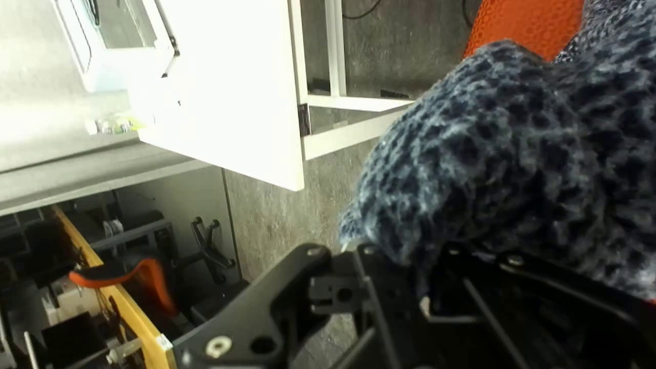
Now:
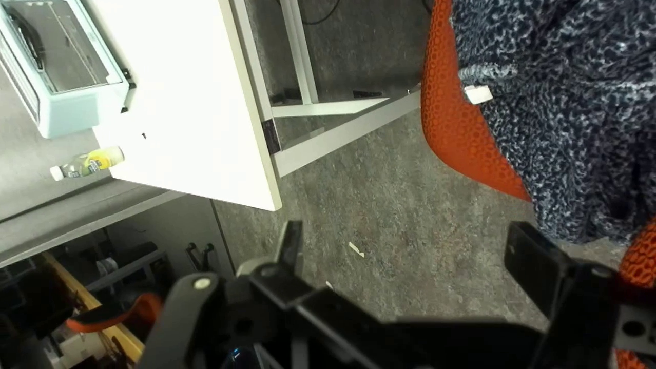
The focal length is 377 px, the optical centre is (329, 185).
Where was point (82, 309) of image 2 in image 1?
[84, 265]
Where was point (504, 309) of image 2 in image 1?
hidden
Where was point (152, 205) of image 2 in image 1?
[170, 173]
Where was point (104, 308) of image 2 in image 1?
[106, 267]
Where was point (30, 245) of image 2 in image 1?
[47, 194]
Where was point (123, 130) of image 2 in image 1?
[160, 95]
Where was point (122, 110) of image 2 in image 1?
[163, 75]
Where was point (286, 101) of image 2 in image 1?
[313, 91]
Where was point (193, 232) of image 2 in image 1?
[201, 207]
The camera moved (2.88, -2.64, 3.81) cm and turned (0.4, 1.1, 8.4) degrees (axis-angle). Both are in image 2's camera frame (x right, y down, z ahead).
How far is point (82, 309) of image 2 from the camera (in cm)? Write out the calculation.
Same point in image 1: (84, 265)
Lens distortion: small
Corrected for the turn = (84, 265) rotated by (-0.4, -1.1, -8.4) degrees = (88, 305)
Parallax in x = 88 - 82 = 6 px, too small to triangulate
Estimated depth ~ 375.2 cm
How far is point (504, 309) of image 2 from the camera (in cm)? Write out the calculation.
Same point in image 1: hidden, so can't triangulate
Estimated depth ~ 154.8 cm
